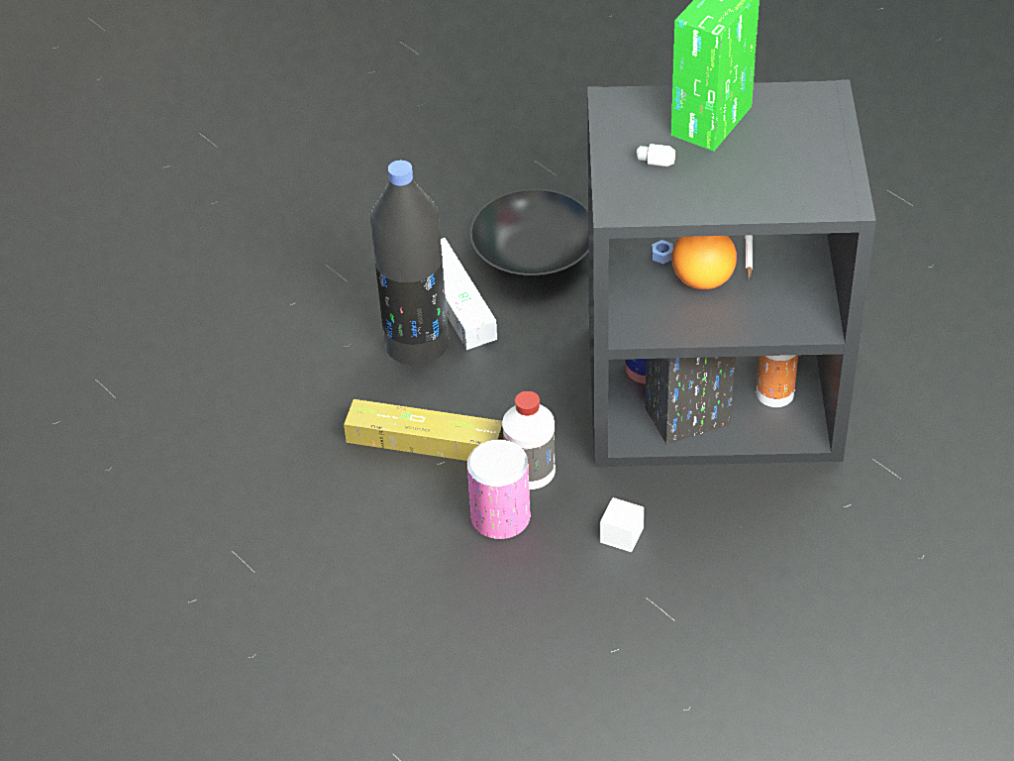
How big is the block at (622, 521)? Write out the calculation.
Physical size ~ 5.6 cm
Edges: (615, 546), (628, 503)
Apparent size = sqrt((628 - 615)**2 + (546 - 503)**2) = 45 px
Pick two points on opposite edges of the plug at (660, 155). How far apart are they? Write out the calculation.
Physical size ~ 4.5 cm
Edges: (636, 152), (675, 157)
Apparent size = sqrt((675 - 636)**2 + (157 - 152)**2) = 39 px
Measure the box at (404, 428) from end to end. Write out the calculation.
Physical size ~ 18.8 cm
Edges: (345, 420), (487, 441)
Apparent size = sqrt((487 - 345)**2 + (441 - 420)**2) = 144 px
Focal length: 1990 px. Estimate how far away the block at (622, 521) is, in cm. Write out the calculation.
Depth = focal length * physical size / apparent size = 1990 * 5.6 / 45 = 247.6 cm
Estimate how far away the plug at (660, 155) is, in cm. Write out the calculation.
Depth = focal length * physical size / apparent size = 1990 * 4.5 / 39 = 229.6 cm
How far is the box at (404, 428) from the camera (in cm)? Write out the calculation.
Depth = focal length * physical size / apparent size = 1990 * 18.8 / 144 = 259.8 cm
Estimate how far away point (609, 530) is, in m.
2.438
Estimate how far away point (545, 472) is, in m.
2.510
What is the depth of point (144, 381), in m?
2.676
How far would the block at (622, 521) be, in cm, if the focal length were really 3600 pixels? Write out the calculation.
Depth = focal length * physical size / apparent size = 3600 * 5.6 / 45 = 448.0 cm
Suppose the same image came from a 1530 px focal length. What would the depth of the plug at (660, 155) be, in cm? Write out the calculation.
Depth = focal length * physical size / apparent size = 1530 * 4.5 / 39 = 176.5 cm
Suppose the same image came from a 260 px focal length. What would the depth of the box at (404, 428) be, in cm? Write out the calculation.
Depth = focal length * physical size / apparent size = 260 * 18.8 / 144 = 33.9 cm
